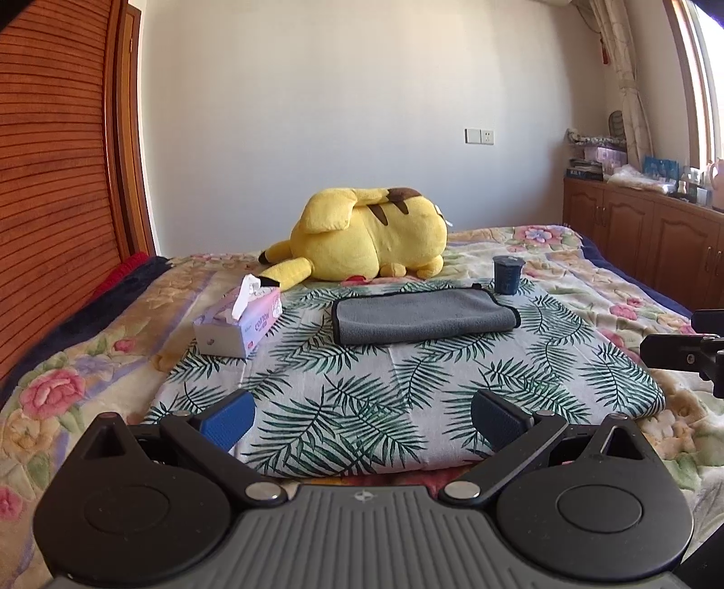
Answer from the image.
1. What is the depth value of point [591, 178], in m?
That's 1.39 meters.
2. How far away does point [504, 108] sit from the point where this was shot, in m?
Looks like 1.47 meters.
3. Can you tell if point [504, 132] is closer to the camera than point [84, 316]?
no
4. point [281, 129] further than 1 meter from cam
yes
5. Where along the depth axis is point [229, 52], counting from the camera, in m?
Maybe 1.26 meters.
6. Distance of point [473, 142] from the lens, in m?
It's roughly 1.56 meters from the lens.
